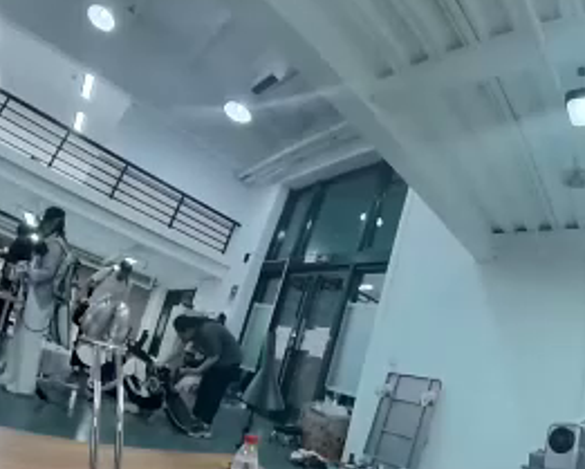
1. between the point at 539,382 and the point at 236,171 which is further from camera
The point at 236,171
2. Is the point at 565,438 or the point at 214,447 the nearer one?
The point at 565,438
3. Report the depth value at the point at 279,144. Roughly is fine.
677 cm
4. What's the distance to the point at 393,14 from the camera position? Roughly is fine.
168 cm
